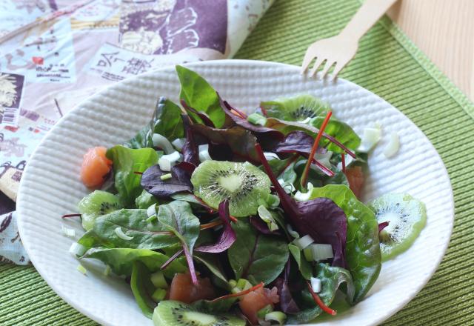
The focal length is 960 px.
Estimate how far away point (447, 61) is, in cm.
71.5
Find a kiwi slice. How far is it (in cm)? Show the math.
Position in the image: (231, 186)
Endpoints: (191, 176), (269, 195)
Apparent size = sqrt((269 - 191)**2 + (195 - 176)**2) = 80 px
Physical size ~ 4.5 cm
Distance from the camera = focal length * physical size / apparent size = 960 * 4.5 / 80 = 54.0 cm
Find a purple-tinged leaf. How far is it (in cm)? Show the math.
Position in the image: (312, 213)
Endpoints: (255, 148), (344, 244)
Apparent size = sqrt((344 - 255)**2 + (244 - 148)**2) = 131 px
Physical size ~ 7.2 cm
Distance from the camera = focal length * physical size / apparent size = 960 * 7.2 / 131 = 52.8 cm
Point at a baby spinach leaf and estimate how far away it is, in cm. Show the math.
Position in the image: (357, 238)
Endpoints: (341, 186), (370, 287)
Apparent size = sqrt((370 - 341)**2 + (287 - 186)**2) = 105 px
Physical size ~ 5.8 cm
Distance from the camera = focal length * physical size / apparent size = 960 * 5.8 / 105 = 53.0 cm
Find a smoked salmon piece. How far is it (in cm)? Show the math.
Position in the image: (95, 167)
Endpoints: (91, 188), (99, 147)
Apparent size = sqrt((99 - 91)**2 + (188 - 147)**2) = 42 px
Physical size ~ 2.5 cm
Distance from the camera = focal length * physical size / apparent size = 960 * 2.5 / 42 = 57.1 cm
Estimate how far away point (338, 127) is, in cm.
58.9
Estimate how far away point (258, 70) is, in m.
0.631
